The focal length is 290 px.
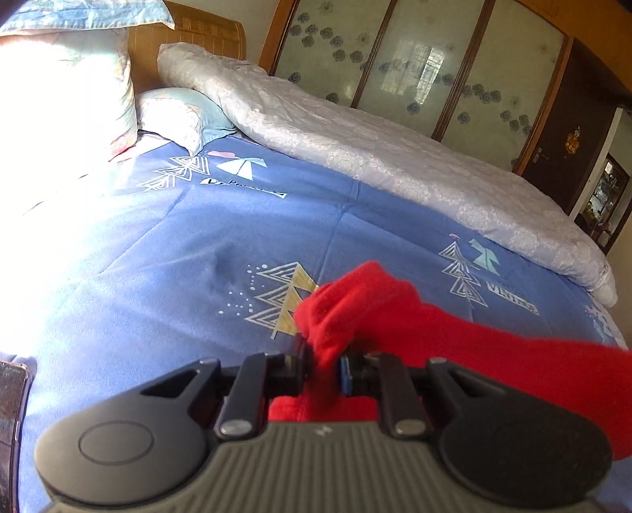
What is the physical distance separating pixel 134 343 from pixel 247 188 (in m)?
0.381

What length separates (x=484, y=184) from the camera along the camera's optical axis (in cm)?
96.2

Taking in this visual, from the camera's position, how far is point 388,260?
0.500 m

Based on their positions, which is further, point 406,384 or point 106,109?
point 106,109

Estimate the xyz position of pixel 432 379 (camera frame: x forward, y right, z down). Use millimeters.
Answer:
(85, 34, 34)

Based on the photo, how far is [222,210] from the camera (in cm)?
46.3

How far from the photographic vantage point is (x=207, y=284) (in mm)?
330

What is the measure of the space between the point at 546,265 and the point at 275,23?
7.432 feet

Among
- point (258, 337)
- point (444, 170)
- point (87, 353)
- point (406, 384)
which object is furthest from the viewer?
point (444, 170)

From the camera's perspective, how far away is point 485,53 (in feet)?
4.624

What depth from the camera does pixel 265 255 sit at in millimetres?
410

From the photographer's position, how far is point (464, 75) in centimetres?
155.6

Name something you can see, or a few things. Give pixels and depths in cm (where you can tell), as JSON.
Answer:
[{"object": "red pants", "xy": [454, 336]}, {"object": "white quilt", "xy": [375, 150], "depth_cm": 86.0}, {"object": "wardrobe", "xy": [415, 67], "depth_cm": 163.3}, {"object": "blue patterned bedspread", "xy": [198, 245], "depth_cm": 37.8}]

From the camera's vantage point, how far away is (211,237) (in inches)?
15.78

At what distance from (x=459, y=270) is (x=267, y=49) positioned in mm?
2124

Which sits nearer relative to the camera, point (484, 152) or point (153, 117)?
point (153, 117)

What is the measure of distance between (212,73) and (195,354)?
97.0 centimetres

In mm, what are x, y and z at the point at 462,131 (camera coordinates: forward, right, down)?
(1790, 991, -1015)
